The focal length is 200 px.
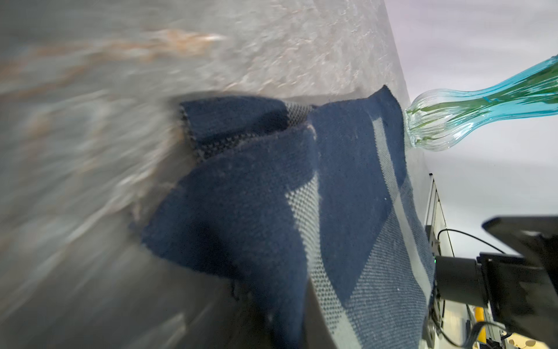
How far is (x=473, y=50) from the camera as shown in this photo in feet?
1.385

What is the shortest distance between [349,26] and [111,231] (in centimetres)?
28.9

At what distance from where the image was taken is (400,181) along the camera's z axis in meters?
0.229

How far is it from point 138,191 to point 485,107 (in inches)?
18.45

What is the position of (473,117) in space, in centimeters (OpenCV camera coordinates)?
(32.5, -8.5, 32.9)

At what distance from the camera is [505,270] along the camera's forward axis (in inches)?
9.64

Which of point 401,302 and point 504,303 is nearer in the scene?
point 401,302

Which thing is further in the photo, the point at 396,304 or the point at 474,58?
the point at 474,58

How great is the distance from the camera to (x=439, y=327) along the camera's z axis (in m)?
0.279

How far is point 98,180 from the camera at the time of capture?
6.1 centimetres

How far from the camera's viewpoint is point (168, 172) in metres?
0.075

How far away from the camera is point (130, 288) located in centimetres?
6.3

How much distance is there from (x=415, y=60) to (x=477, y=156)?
26.9 cm

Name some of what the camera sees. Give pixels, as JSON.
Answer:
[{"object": "scarf", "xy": [347, 181]}]

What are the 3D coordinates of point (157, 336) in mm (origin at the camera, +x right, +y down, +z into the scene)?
(-41, 52, 66)

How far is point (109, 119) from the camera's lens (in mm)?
65

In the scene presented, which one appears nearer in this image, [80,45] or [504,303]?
[80,45]
